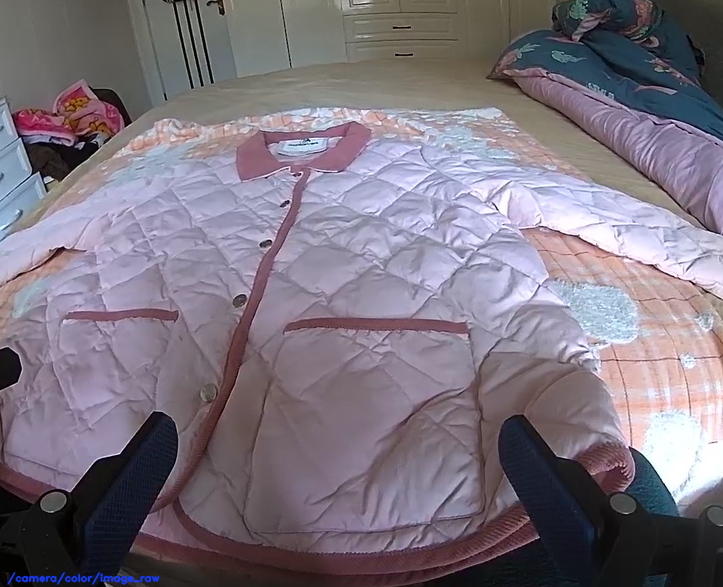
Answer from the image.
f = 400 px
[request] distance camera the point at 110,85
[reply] 2.33 meters
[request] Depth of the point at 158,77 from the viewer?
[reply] 2.87 meters
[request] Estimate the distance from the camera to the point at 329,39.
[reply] 2.37 meters
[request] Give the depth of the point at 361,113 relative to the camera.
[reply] 0.84 meters
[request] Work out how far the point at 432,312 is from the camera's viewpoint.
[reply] 0.31 meters
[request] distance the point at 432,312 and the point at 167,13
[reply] 3.65 meters
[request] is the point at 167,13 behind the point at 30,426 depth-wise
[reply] yes
